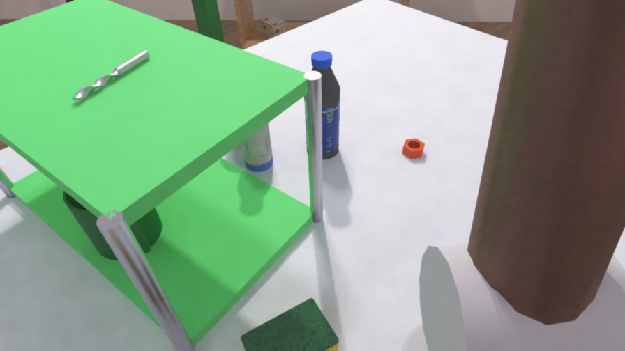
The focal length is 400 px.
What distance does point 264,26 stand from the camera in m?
2.095

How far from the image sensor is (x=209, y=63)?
1.459ft

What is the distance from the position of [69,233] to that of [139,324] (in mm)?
179

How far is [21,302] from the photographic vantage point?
0.497 m

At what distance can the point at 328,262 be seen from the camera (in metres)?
0.528

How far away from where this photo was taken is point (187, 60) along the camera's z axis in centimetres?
44.9

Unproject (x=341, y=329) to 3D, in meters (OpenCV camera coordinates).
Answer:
(0.033, 0.177, 0.462)

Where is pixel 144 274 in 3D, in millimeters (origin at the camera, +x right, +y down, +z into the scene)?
(-136, 80, 324)

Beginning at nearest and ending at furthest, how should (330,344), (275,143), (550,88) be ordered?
1. (550,88)
2. (330,344)
3. (275,143)

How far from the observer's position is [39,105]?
393mm

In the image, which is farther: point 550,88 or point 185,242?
point 185,242

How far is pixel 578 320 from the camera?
0.813ft

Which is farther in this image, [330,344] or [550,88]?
[330,344]

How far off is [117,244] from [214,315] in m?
0.203

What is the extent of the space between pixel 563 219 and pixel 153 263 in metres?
0.459

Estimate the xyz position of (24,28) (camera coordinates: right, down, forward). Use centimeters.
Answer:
(-37.4, -19.1, 52.3)

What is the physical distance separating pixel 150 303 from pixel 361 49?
2.523ft

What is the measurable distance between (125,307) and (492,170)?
448mm

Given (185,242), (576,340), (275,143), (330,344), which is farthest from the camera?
(275,143)

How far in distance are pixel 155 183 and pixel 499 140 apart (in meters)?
0.243

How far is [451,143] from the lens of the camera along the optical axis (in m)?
0.693

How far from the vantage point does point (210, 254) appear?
521mm
